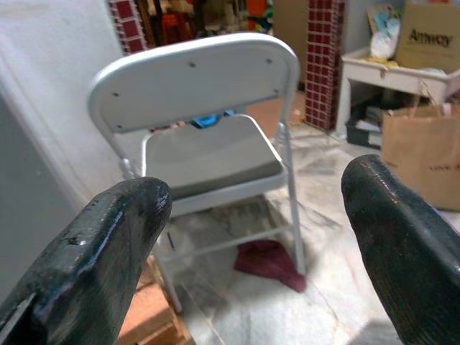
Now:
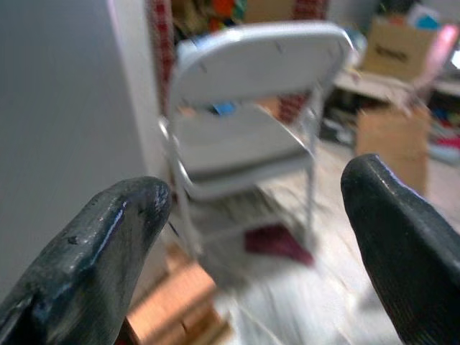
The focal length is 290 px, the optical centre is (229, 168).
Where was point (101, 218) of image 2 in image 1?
on the gripper
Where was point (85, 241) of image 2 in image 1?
on the gripper
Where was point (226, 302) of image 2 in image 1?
[201, 324]
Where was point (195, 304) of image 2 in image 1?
[151, 325]
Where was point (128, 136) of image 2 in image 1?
[31, 167]
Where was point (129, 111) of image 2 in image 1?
[25, 144]
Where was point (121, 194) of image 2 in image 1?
on the gripper
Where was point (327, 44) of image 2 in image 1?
[257, 52]
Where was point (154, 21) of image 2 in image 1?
[126, 40]
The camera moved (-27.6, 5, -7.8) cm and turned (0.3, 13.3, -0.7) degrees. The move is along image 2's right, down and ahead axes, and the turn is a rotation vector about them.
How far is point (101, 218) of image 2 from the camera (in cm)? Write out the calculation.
Same point in image 1: it moves with the camera, so can't triangulate
Estimated depth ≈ 6.6 cm
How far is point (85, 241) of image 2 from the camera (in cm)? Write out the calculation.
Same point in image 1: it moves with the camera, so can't triangulate
Estimated depth ≈ 6.1 cm
